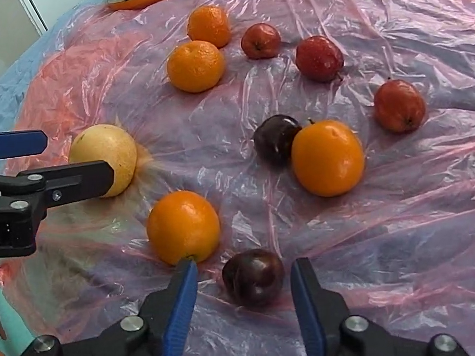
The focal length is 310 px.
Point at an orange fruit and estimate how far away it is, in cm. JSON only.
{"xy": [182, 226], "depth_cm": 14.4}
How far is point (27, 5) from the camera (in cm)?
66.8
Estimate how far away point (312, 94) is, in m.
0.198
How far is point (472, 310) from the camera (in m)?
0.099
